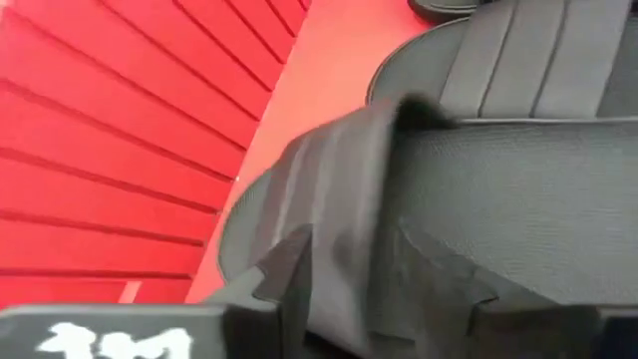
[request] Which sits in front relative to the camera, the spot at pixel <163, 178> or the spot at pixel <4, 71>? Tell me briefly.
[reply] It's the spot at pixel <4, 71>.
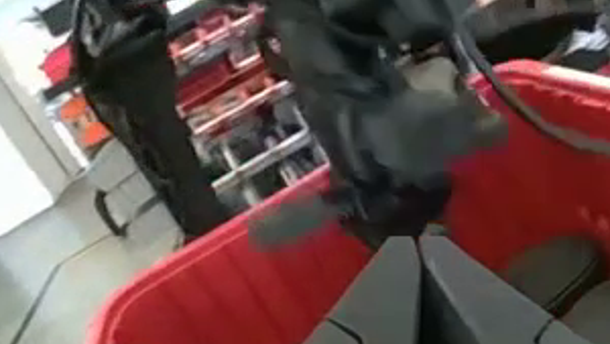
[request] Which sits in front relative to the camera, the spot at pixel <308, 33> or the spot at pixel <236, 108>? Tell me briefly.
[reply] It's the spot at pixel <308, 33>.
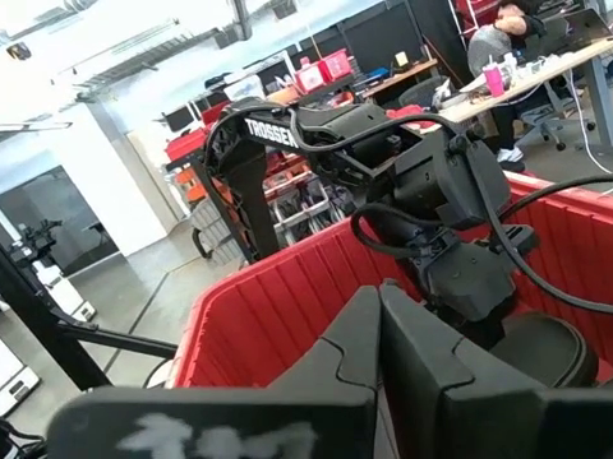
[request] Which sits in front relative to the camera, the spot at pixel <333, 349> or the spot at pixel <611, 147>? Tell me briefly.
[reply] It's the spot at pixel <333, 349>.
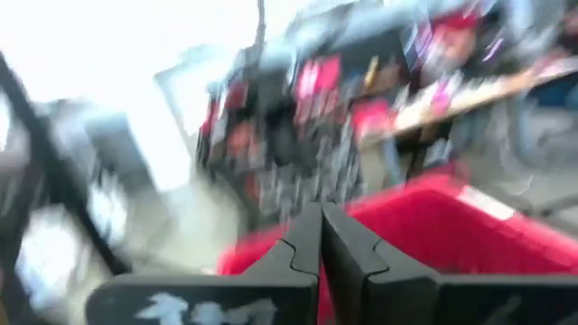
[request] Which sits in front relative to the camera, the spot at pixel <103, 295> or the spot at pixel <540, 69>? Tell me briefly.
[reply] It's the spot at pixel <103, 295>.
